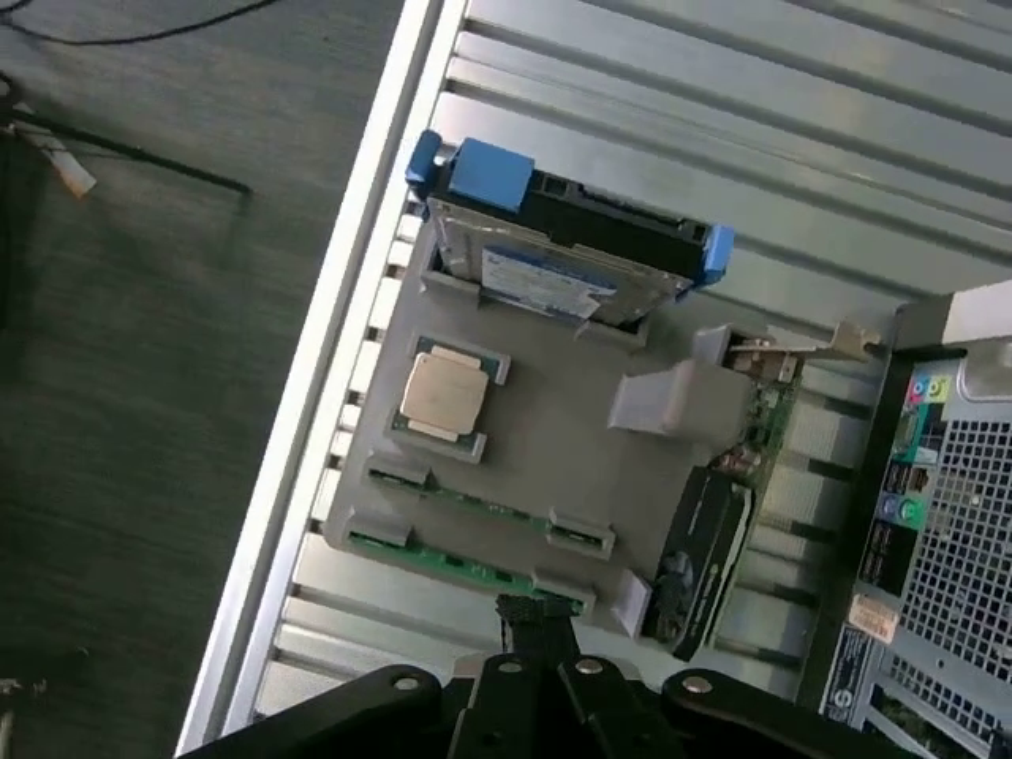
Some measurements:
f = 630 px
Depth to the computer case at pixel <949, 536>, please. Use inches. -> About 12.0 in.
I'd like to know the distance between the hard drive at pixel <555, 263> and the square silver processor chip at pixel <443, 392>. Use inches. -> ~5.1 in
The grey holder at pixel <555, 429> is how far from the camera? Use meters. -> Approximately 0.367 m.
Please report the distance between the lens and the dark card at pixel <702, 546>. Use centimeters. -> The camera is 30.4 cm from the dark card at pixel <702, 546>.
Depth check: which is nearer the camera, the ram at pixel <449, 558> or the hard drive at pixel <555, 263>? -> The hard drive sits closer.
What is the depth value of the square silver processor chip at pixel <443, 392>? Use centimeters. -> The depth is 35.3 cm.
